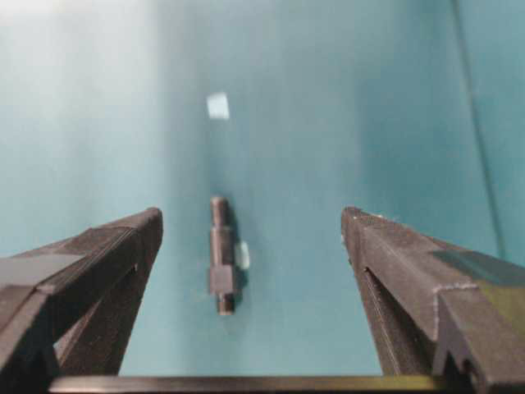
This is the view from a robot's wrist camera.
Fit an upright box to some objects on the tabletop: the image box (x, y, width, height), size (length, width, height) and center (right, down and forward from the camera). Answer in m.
- brown metal shaft: [209, 196, 27, 119]; [0.065, 0.014, 0.015]; [-0.023, 0.033, 0.298] m

